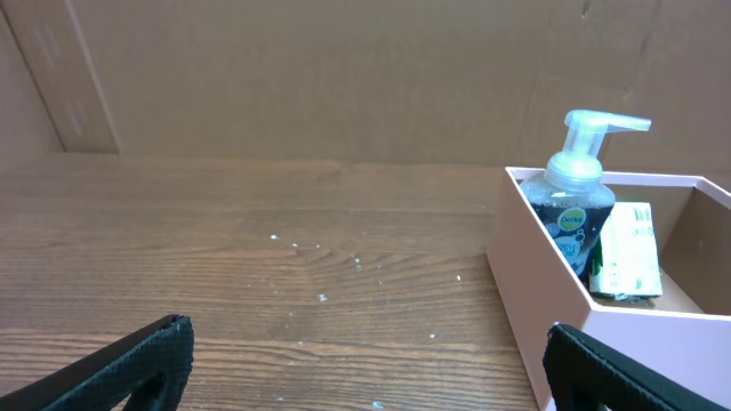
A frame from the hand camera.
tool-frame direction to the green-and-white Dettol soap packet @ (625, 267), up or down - Down.
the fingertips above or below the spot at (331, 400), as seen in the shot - Above.
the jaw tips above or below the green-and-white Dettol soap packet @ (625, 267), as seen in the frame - Below.
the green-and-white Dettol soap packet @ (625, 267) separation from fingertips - 0.335 m.
